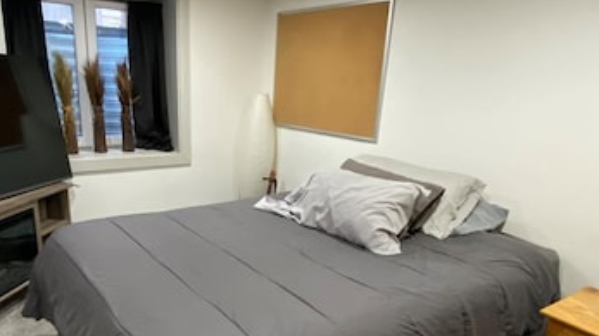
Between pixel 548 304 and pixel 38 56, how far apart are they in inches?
135

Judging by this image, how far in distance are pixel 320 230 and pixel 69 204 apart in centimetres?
187

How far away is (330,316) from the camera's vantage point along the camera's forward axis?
4.69 ft

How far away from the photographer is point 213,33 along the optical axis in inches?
143

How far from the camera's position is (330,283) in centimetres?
167

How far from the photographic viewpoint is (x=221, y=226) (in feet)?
7.38

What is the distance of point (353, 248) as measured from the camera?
208 centimetres

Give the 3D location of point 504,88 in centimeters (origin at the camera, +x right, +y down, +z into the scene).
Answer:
(108, -41, 251)

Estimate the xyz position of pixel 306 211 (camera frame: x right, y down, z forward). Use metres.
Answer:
(0.03, 0.24, 2.42)

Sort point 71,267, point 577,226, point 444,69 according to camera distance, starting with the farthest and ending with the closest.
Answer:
point 444,69 → point 577,226 → point 71,267

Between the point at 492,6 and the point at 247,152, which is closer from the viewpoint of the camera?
the point at 492,6

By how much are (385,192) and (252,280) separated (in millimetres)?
896

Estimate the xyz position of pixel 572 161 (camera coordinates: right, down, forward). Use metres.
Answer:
(1.30, -0.02, 2.27)

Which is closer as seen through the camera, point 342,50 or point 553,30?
point 553,30

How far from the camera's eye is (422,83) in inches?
114

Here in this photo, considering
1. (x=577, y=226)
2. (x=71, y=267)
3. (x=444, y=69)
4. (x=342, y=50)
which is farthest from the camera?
(x=342, y=50)

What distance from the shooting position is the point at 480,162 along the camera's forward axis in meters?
2.64

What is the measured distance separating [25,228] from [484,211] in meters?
2.66

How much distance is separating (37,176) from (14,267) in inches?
23.1

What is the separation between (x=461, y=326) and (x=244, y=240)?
986 millimetres

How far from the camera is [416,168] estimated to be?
2689 mm

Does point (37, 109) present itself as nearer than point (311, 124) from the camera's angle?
Yes

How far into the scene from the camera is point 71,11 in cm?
336
